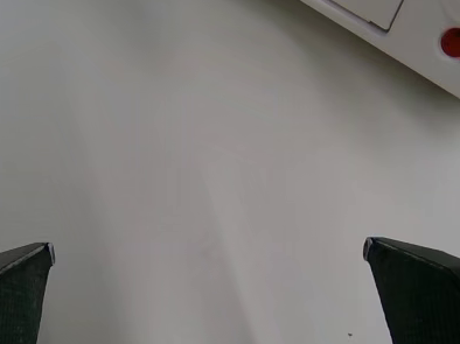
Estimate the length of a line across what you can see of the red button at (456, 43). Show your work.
Real size ≈ 1.1 cm
Opposite edges: (456, 28), (456, 57)
Size in the image = 57 - 28 = 29 px
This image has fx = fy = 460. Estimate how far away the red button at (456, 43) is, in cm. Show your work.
Distance from the camera = focal length × real size / size in the image = 460 × 1.1 / 29 = 17.4 cm
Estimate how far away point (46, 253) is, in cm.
9.7
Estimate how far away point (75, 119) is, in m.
0.22
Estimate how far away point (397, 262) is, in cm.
8.9
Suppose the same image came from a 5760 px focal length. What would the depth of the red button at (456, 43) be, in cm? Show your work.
Distance from the camera = focal length × real size / size in the image = 5760 × 1.1 / 29 = 218.5 cm
